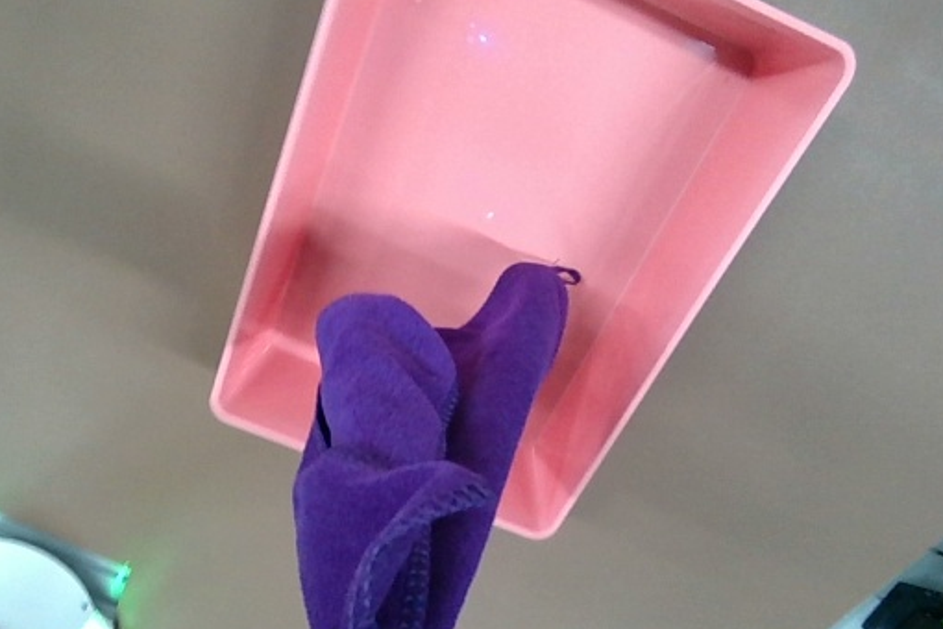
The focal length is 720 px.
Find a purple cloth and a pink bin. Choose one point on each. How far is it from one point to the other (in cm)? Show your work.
Purple cloth: at (420, 404), depth: about 21.0 cm
Pink bin: at (605, 124), depth: about 44.2 cm
Offset across the image: about 21.3 cm
Depth offset = 44.2 - 21.0 = 23.2 cm
Total distance = sqrt(offset across the image^2 + depth offset^2) = sqrt(21.3^2 + 23.2^2) = 31.5 cm
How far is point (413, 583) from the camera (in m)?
0.161
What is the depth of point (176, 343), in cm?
54.6
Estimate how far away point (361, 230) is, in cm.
48.8
